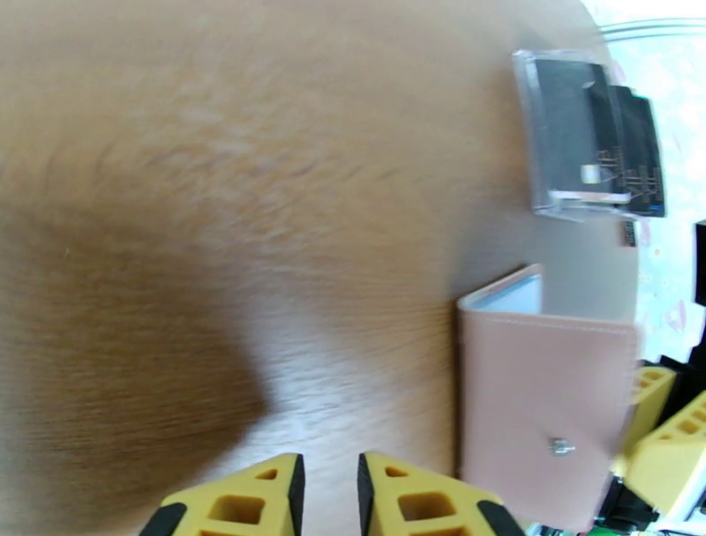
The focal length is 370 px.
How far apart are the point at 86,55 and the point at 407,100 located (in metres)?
0.106

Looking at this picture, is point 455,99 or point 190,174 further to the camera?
point 455,99

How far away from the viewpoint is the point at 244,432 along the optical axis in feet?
0.315

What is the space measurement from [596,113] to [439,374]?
17.3 cm

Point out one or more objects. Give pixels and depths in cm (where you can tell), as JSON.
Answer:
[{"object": "clear case", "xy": [534, 132]}, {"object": "brown wooden table", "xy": [221, 176], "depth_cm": 8.8}, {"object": "dark-faced credit cards", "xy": [587, 141], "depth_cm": 16.2}]

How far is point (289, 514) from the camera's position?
6.3 centimetres

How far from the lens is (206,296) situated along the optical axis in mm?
88

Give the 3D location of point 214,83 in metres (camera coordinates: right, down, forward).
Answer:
(-0.032, -0.051, 0.084)

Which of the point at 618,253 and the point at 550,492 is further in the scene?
the point at 618,253

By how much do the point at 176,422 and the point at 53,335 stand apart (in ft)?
0.128

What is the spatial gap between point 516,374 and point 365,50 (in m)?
0.127

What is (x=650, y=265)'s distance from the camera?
1.607 feet

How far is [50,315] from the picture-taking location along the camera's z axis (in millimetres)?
66

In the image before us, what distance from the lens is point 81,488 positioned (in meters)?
0.068

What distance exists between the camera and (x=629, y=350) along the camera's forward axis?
0.283 feet

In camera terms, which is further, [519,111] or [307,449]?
[519,111]

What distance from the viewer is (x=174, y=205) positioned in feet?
0.269

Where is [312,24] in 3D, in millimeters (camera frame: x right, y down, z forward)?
(-8, -81, 97)
